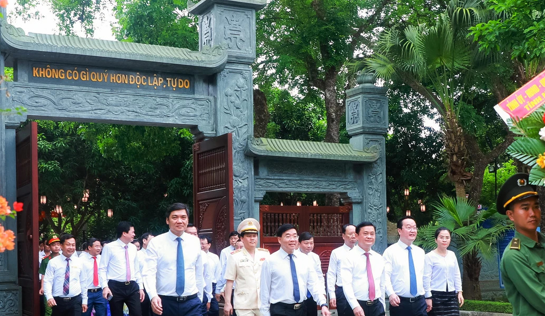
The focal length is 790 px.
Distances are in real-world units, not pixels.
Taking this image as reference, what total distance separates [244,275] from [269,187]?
558 centimetres

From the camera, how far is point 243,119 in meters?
14.2

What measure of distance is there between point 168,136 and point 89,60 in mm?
5938

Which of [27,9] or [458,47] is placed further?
[27,9]

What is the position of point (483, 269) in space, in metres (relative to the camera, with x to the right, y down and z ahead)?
(5.03, 2.67, 18.31)

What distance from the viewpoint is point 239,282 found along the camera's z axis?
8.78 meters

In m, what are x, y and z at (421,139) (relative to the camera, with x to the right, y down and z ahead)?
(4.12, -0.51, 21.47)

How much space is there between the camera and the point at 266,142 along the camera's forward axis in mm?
14330

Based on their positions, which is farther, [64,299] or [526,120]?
[64,299]

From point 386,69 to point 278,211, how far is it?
3582mm

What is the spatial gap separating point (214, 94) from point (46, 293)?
5.46m

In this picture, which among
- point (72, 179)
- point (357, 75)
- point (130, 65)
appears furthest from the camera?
point (72, 179)

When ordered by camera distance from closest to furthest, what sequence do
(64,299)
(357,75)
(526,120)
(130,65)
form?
1. (526,120)
2. (64,299)
3. (130,65)
4. (357,75)

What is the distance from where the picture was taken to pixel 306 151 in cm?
1448

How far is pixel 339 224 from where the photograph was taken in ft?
50.4

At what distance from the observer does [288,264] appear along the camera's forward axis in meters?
7.30

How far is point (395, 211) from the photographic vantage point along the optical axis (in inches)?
896

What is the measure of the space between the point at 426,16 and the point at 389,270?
11.1 metres

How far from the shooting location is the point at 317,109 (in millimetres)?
24321

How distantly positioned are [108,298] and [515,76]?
33.3 ft

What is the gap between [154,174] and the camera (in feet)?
78.7

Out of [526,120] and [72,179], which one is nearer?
[526,120]

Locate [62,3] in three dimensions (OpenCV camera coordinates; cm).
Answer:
(-528, -390, 2081)
